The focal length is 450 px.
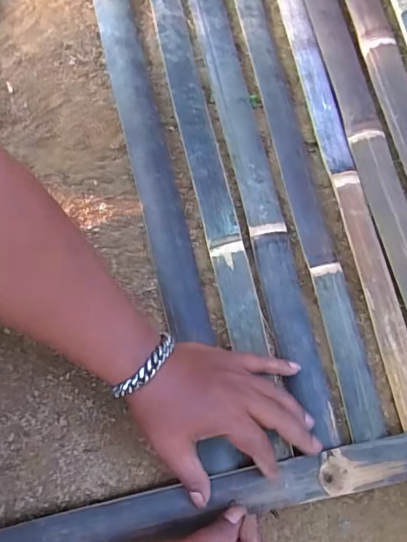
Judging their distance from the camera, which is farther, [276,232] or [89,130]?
[89,130]

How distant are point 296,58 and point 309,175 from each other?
0.483ft

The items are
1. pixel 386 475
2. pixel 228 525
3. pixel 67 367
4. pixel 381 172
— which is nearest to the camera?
pixel 228 525

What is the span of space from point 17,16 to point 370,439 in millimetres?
622

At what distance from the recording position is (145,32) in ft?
1.862

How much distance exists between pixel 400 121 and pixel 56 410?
1.571 feet

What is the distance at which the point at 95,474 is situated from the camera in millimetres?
401

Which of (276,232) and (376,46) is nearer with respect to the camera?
(276,232)

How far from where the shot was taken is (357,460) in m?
0.382

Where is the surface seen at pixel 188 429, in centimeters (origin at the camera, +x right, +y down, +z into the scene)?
(-1.1, 12.7, 34.9)

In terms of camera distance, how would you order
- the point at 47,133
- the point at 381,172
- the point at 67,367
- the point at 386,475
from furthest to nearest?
1. the point at 47,133
2. the point at 381,172
3. the point at 67,367
4. the point at 386,475

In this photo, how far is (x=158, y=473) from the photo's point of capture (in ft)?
1.314

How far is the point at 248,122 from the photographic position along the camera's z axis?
51.2 centimetres

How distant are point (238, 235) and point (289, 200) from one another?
0.071 metres

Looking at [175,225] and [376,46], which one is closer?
[175,225]

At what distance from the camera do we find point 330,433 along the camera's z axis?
0.400 m

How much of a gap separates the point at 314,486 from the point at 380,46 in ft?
1.613

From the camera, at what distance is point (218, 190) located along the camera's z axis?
1.551ft

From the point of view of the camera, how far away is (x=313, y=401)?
1.334ft

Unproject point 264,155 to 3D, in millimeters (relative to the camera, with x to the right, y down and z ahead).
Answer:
(70, -126, 503)

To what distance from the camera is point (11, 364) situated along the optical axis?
44.2 cm

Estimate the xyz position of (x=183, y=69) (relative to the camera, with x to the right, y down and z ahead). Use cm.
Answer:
(-2.0, -22.9, 53.4)

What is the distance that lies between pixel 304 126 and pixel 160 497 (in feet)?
1.364
